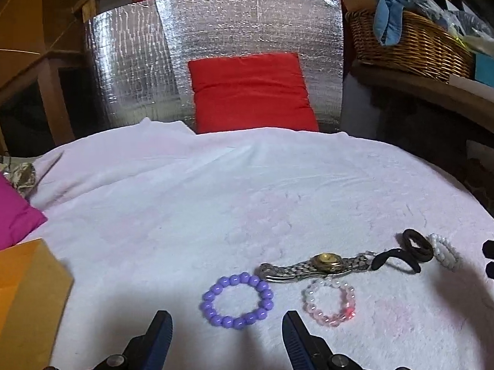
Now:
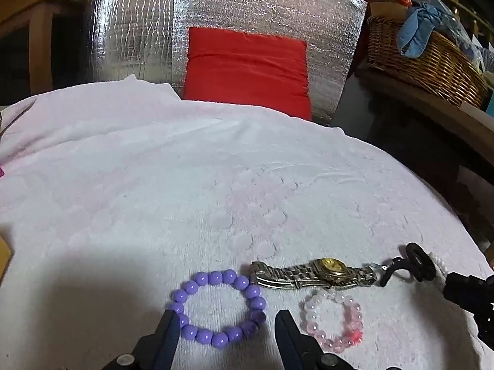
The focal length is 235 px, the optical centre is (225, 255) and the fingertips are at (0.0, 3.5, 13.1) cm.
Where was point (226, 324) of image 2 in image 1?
[244, 312]
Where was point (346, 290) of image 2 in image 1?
[343, 276]
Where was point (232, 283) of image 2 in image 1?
[247, 282]
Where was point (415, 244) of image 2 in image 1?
[411, 230]
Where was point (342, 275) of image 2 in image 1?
[337, 265]
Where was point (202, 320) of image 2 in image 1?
[227, 312]
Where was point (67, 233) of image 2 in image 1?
[117, 262]
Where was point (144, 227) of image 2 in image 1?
[178, 250]
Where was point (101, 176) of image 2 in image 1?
[138, 213]
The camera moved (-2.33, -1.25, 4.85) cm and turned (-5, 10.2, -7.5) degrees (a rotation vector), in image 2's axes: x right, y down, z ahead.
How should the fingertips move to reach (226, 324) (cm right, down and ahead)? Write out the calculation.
Match in image 1: (244, 312)
Lens distortion: small
With the camera's turn undone = (244, 312) rotated by (5, -10.2, 7.5) degrees = (196, 290)
Parallax in y = 290 − 324 = -34 px
Pixels from centre = 290 − 255 = 35 px
Depth = (focal length × move down − pixels from centre × move ahead) ÷ parallax = (235 × (-1.25) − 35 × 4.85) ÷ (-34) = (-293.75 − 169.75) ÷ (-34) = -463.5 ÷ (-34) = 13.6 cm
Right of the camera = (x − centre x) × depth ÷ focal length = (226 − 225) × 13.6 ÷ 235 = 0.1 cm
Down from the camera = (y − centre y) × depth ÷ focal length = (324 − 255) × 13.6 ÷ 235 = 4.0 cm
From the fingertips = (right, down, depth) − fingertips = (0.1, 4.0, 13.6) − (0.0, 3.5, 13.1) = (0.1, 0.5, 0.5) cm
If I closed now, would that point be between the fingertips? yes
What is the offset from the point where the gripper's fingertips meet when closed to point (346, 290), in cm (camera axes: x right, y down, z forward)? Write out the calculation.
Match in image 1: (343, 276)
Lens distortion: large, but it has little effect on this depth
With the camera's turn undone = (343, 276) rotated by (5, -10.2, 7.5) degrees = (292, 266)
Parallax in x = 292 − 346 = -54 px
Pixels from centre = 292 − 225 = 67 px
Depth = (focal length × move right − pixels from centre × move ahead) ÷ parallax = (235 × (-2.33) − 67 × 4.85) ÷ (-54) = (-547.55 − 324.95) ÷ (-54) = -872.5 ÷ (-54) = 16.2 cm
Right of the camera ≈ 9.4 cm
Down from the camera ≈ 2.7 cm
From the fingertips = (right, down, depth) − fingertips = (9.4, 2.7, 16.2) − (0.0, 3.5, 13.1) = (9.4, -0.8, 3.1) cm
If I closed now, would that point be between the fingertips? no
